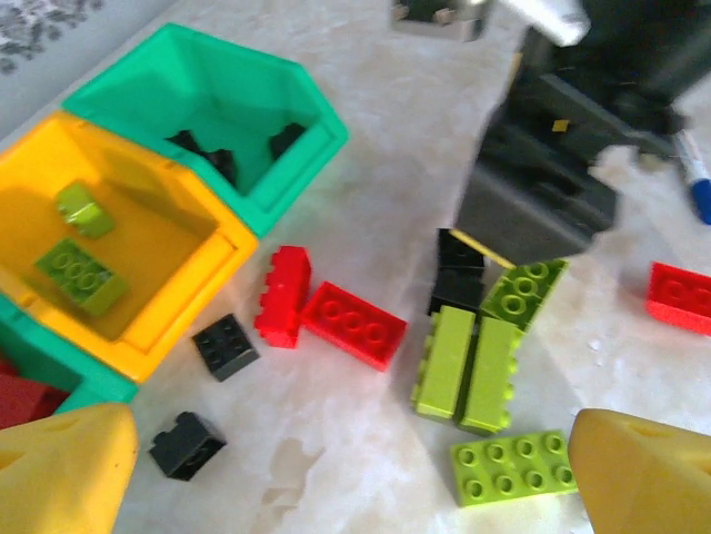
Operator: Where does the green plastic bin at (x=186, y=78) sit laterally compared with the fingertips?
A) left: 15 centimetres
B) right: 15 centimetres
Robot: A) left: 15 centimetres
Operator: Find: distance between gripper tips and the small red lego at (x=341, y=317).
A) 19 centimetres
B) 2 centimetres
C) 9 centimetres
D) 4 centimetres
Robot: A) 19 centimetres
Operator: If the end effector travels 60 centimetres straight along where it's pointed, does it stop short of the green plastic bin at (x=186, y=78)?
A) Yes
B) No
Robot: B) No
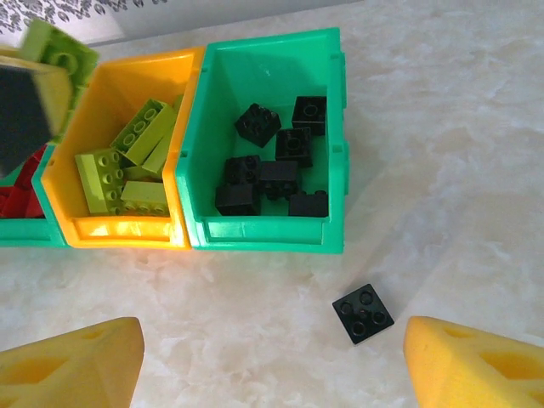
Operator: Where does the orange-yellow container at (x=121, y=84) sit laterally compared with the fingertips?
A) left: 15 centimetres
B) right: 15 centimetres
Robot: A) left: 15 centimetres
Operator: If the end effector travels 10 centimetres straight along where it's pointed, does it stop short of the orange-yellow container?
A) No
B) Yes
Robot: B) Yes
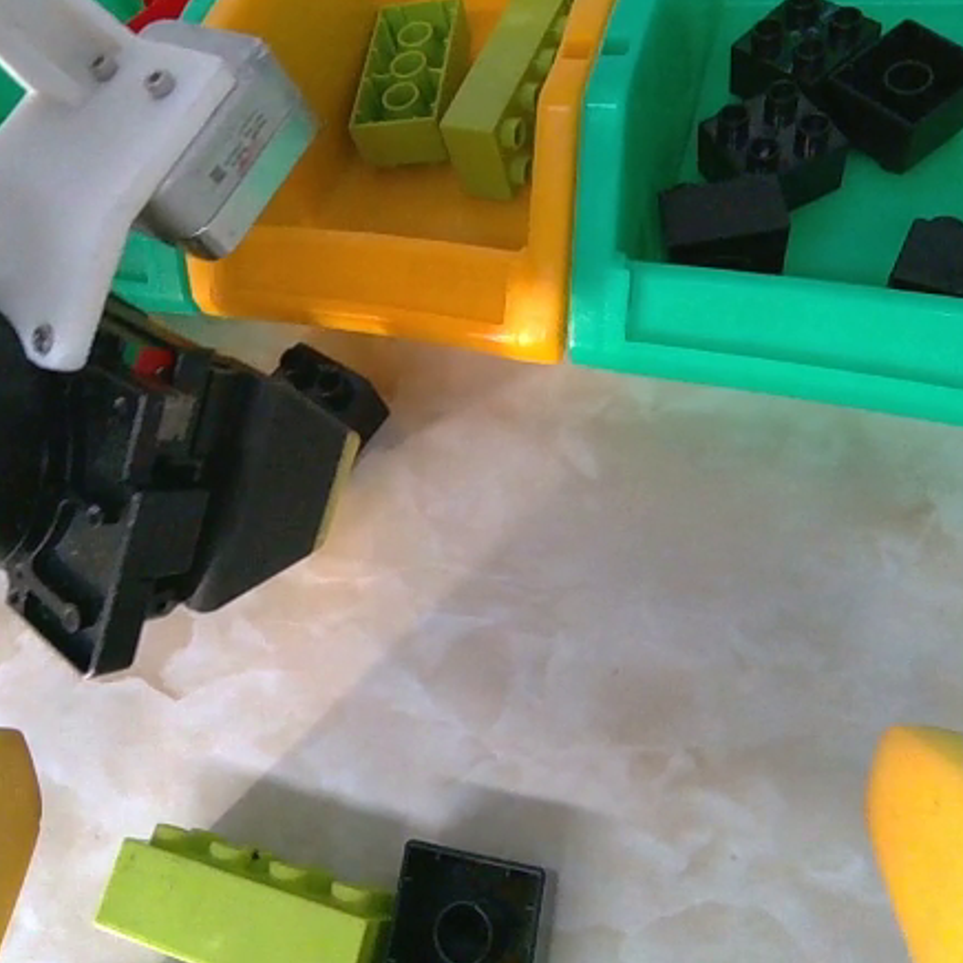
Operator: Where does the lime brick at (x=416, y=60) sit laterally compared with the fingertips?
Robot: Left: 1 centimetre
Operator: If the end effector travels 10 centimetres straight along where it's pointed, does it stop short of the orange-yellow bin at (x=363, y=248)?
A) Yes
B) No
Robot: A) Yes
